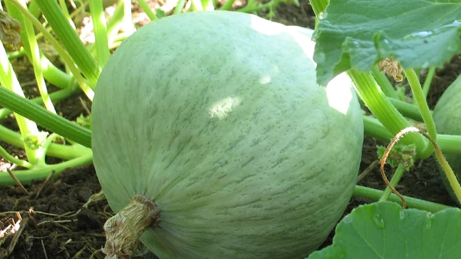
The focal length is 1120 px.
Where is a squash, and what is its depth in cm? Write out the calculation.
Pixel: (222, 147)
Endpoints: (123, 41), (315, 245)
Apparent size = √((315 − 123)² + (245 − 41)²) = 280 px
Actual size ≈ 23.1 cm
Depth = focal length × actual size / apparent size = 1120 × 23.1 / 280 = 92.4 cm
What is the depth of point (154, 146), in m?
0.911
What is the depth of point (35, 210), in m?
1.089
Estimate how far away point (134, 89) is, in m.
0.921
